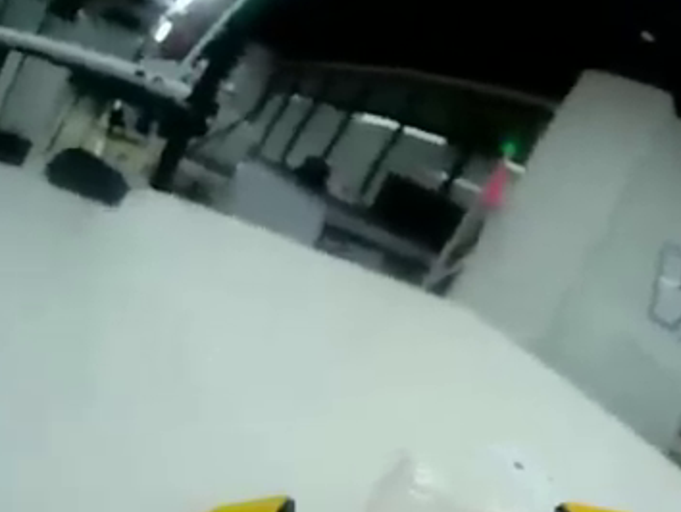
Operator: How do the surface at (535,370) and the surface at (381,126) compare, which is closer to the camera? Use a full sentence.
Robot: Looking at the surface at (535,370) and the surface at (381,126), what sits nearer the lens is the surface at (535,370).
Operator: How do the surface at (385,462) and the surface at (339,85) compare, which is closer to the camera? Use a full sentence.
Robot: Looking at the surface at (385,462) and the surface at (339,85), what sits nearer the lens is the surface at (385,462).
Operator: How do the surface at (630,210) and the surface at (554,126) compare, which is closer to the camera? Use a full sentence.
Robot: Looking at the surface at (630,210) and the surface at (554,126), what sits nearer the lens is the surface at (630,210).
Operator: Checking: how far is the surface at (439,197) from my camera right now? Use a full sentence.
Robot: The depth of the surface at (439,197) is 10.5 feet.
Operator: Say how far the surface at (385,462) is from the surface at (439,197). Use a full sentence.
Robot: distance from the surface at (385,462) to the surface at (439,197) is roughly 10.4 feet
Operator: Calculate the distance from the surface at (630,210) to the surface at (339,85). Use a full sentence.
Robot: The real-world distance between the surface at (630,210) and the surface at (339,85) is approximately 12.8 feet.
